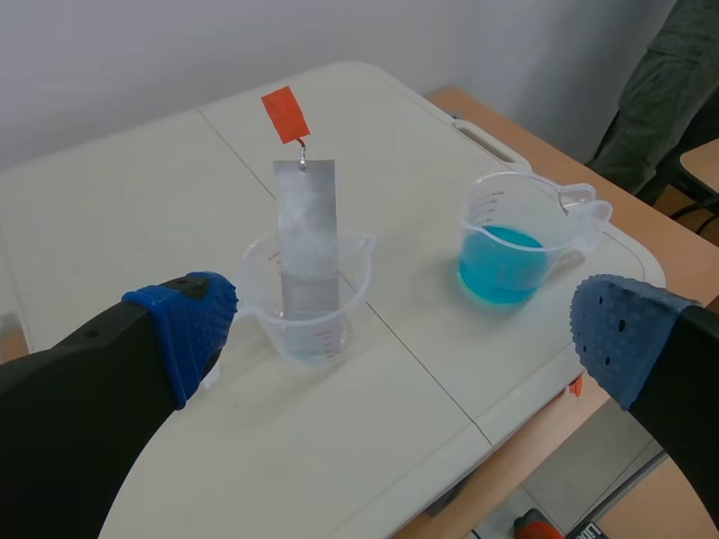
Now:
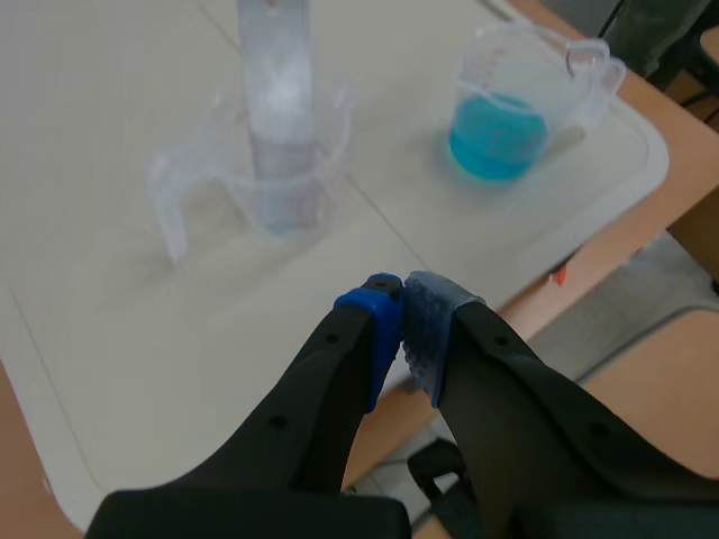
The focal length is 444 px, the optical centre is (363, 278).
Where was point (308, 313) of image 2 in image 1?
[332, 440]
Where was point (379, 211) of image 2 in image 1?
[397, 337]
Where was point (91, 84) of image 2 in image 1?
[140, 225]
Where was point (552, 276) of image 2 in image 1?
[568, 388]
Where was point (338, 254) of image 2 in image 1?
[360, 379]
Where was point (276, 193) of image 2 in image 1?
[303, 324]
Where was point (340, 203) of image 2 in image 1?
[361, 330]
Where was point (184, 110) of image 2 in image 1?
[220, 246]
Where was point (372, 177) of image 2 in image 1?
[390, 305]
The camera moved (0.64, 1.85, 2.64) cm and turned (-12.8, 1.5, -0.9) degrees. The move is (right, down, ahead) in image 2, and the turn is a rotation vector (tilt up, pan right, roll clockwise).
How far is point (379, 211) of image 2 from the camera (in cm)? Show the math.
Match in image 1: (397, 337)
Lens distortion: small
With the camera's turn undone = (397, 337) rotated by (12.8, -1.5, 0.9) degrees = (385, 238)
Parallax in y = 238 - 211 = 27 px
Pixels from centre = 238 - 278 = -40 px
Depth = (focal length * move down - pixels from centre * move ahead) / parallax = (444 * 1.85 - (-40) * 2.64) / 27 = (821.4 - (-105.6)) / 27 = 927 / 27 = 34.3 cm
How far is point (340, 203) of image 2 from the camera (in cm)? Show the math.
Match in image 1: (361, 330)
Lens distortion: small
With the camera's turn undone = (361, 330) rotated by (12.8, -1.5, 0.9) degrees = (349, 230)
Parallax in y = 230 - 203 = 27 px
Pixels from centre = 230 - 278 = -48 px
Depth = (focal length * move down - pixels from centre * move ahead) / parallax = (444 * 1.85 - (-48) * 2.64) / 27 = (821.4 - (-126.72)) / 27 = 948.12 / 27 = 35.1 cm
